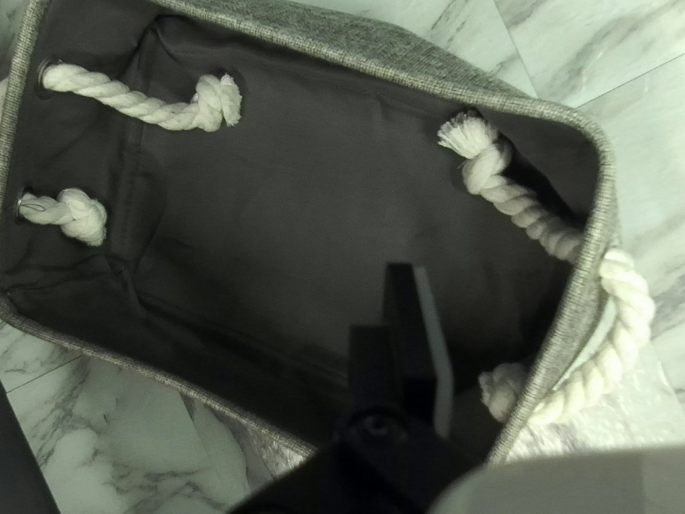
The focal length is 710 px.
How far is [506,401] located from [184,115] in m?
0.26

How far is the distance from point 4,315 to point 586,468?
1.298 feet

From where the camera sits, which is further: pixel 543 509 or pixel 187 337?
pixel 187 337

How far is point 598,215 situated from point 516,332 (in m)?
0.14

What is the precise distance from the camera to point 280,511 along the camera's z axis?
97 millimetres

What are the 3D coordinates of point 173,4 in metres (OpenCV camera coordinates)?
(-0.082, -0.121, 0.353)

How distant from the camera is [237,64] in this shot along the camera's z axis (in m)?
0.45

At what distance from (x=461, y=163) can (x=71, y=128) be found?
0.24m

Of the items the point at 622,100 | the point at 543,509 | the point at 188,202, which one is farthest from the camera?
the point at 188,202

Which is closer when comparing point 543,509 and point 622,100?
point 543,509

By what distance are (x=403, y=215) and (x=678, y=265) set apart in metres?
0.15

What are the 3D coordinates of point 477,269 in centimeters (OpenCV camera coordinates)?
(7.9, 0.8, 42.6)

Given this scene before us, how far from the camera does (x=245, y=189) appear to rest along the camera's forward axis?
0.48m

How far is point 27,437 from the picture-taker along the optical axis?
571 millimetres

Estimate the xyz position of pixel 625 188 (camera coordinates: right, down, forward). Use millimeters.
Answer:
(154, -37, 402)

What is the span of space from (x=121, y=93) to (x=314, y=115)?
11.7 centimetres

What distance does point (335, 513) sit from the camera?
0.10 meters

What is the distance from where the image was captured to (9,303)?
16.24 inches

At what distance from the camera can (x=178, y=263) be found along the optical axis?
0.50 m

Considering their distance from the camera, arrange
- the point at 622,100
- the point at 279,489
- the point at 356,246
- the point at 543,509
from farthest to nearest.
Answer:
the point at 356,246, the point at 622,100, the point at 279,489, the point at 543,509

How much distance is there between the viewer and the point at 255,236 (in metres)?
0.48

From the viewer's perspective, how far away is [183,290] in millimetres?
500

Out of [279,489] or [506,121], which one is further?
[506,121]
